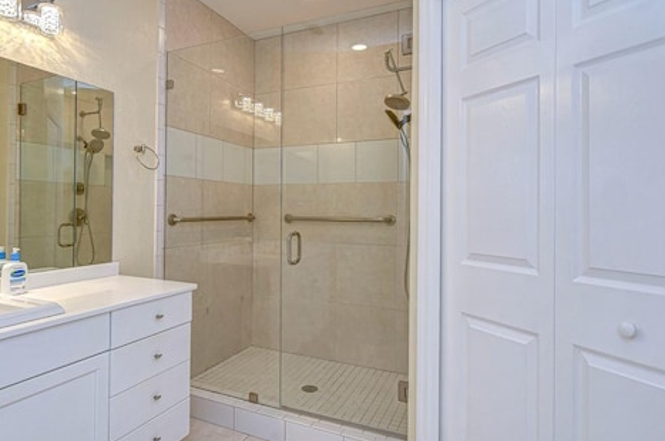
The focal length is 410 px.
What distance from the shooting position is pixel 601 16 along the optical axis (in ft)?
3.75

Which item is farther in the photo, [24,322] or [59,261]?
[59,261]

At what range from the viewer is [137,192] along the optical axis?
2242mm

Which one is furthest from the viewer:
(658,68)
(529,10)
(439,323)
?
(439,323)

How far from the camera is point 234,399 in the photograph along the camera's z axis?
2.31 meters

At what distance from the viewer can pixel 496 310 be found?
1.46m

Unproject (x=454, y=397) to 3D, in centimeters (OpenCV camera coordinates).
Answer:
(44, 65, 162)

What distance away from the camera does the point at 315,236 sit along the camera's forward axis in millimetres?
2773

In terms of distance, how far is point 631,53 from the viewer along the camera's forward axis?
3.59 ft

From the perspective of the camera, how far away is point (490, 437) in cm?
150

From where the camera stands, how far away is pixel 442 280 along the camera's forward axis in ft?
5.38

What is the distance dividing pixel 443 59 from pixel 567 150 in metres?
0.60

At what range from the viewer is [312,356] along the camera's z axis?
9.28ft

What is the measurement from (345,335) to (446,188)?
1549 millimetres

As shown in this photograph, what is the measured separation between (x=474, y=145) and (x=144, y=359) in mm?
1520

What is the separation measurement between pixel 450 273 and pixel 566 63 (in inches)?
31.1

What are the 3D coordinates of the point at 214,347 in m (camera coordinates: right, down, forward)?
(-0.82, 0.86, 2.76)

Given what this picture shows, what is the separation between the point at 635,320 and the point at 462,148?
28.4 inches

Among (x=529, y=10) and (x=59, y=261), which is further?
(x=59, y=261)

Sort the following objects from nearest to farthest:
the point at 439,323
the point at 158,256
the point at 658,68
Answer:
the point at 658,68 → the point at 439,323 → the point at 158,256

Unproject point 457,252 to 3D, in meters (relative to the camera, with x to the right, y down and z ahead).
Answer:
(0.45, 0.11, 1.58)

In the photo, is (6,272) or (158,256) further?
(158,256)

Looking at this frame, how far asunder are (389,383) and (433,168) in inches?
56.8
